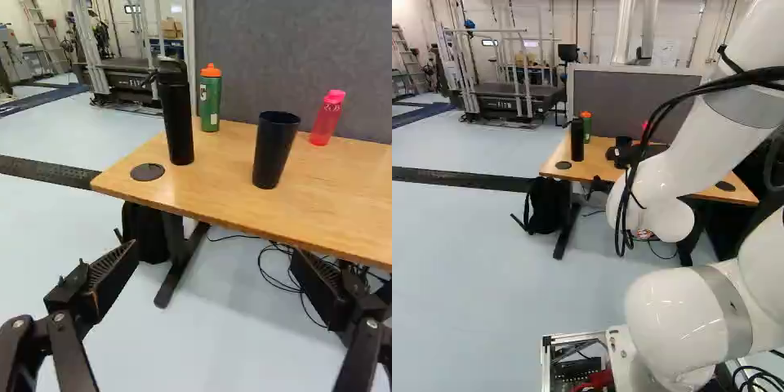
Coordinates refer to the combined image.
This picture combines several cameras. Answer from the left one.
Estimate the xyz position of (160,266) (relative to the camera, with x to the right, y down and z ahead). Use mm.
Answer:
(-188, 378, 1051)

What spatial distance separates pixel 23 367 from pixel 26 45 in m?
7.728

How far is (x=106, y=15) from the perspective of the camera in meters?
5.689

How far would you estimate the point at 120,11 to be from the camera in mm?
5529

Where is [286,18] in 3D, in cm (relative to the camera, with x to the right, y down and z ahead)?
(29.5, -58.2, 62.6)

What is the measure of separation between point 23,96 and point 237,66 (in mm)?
4952

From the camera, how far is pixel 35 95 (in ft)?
13.424

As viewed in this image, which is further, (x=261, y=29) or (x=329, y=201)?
(x=261, y=29)

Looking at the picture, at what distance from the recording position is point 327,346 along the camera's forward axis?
0.706 meters

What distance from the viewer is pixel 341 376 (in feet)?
0.234

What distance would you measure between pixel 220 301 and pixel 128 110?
3.208m

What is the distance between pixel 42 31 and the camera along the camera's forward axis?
5454mm

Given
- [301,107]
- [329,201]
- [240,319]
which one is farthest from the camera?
[240,319]

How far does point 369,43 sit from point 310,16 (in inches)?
8.21

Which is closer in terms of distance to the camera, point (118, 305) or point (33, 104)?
point (118, 305)

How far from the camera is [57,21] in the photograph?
5724 millimetres

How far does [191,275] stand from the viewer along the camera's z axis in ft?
3.271

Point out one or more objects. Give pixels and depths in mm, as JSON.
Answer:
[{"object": "green bottle", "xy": [210, 105], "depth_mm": 702}, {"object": "table", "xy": [371, 175], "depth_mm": 510}]
